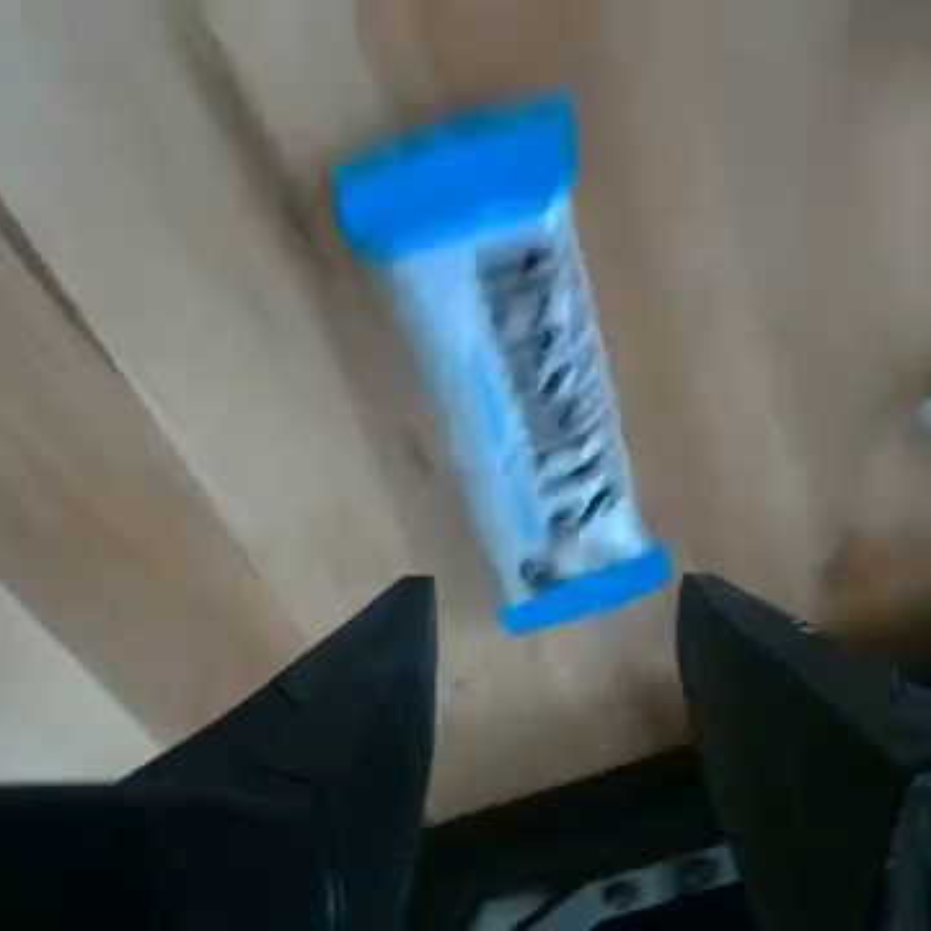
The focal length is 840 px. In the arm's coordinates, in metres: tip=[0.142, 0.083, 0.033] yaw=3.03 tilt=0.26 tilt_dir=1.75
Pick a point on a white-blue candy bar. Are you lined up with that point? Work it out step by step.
White-blue candy bar: at (515, 425)
Spot straight below the gripper: (537, 442)
Offset right in the picture ≈ -0.004 m
Offset up in the picture ≈ 0.004 m
Picture right, in the arm's axes = (cos(yaw), sin(yaw)) = (cos(3.03), sin(3.03)) = (-0.994, 0.111)
Picture up, in the arm's axes = (-sin(yaw), cos(yaw)) = (-0.111, -0.994)
Move = offset right × picture right + offset up × picture up = -0.004 × (-0.994, 0.111) + 0.004 × (-0.111, -0.994) = (0.004, -0.004) m
Target = tip + move = (0.142, 0.083) + (0.004, -0.004) = (0.146, 0.079) m
Length of the move = √(0.004² + (-0.004)²) = 0.006 m
Lined up (within 0.02 m)? 0.006 < 0.02, so yes
